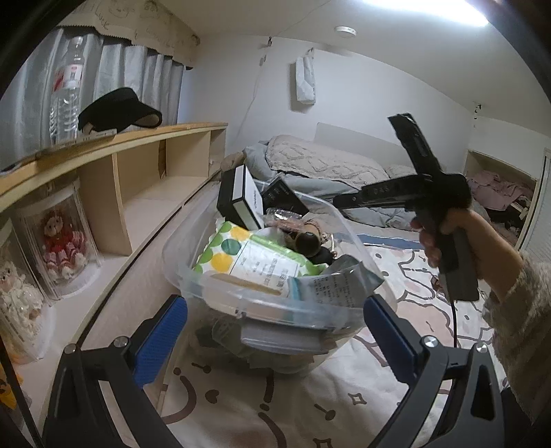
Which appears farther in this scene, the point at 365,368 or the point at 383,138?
the point at 383,138

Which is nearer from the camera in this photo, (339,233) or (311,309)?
(311,309)

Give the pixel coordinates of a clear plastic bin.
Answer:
[276, 310]

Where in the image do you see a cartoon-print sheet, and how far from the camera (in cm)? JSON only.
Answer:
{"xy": [248, 407], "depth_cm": 22.2}

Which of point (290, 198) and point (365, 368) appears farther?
point (290, 198)

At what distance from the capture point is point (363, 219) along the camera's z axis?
0.931 meters

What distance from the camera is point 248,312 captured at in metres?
0.168

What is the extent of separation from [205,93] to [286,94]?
20.61 inches

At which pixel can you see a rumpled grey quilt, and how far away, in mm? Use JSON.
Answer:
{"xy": [320, 165], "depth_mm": 946}

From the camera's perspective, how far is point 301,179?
0.901m

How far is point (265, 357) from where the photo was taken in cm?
25.6

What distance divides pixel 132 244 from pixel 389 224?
1.063 metres

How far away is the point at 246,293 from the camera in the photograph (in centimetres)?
17.3

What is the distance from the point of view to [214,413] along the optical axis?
0.200 meters

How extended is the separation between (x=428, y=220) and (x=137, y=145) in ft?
1.816

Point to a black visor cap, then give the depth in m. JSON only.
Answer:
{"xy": [121, 111], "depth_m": 0.321}

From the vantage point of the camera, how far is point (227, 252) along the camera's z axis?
0.825 ft

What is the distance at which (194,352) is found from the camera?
0.284 metres

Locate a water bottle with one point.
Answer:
[67,99]

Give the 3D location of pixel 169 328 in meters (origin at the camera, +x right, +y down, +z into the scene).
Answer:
(-0.051, 0.046, 0.088)

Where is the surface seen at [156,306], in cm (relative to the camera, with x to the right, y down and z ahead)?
(-23.2, 14.0, 35.8)

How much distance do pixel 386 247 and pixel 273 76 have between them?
3.801 feet
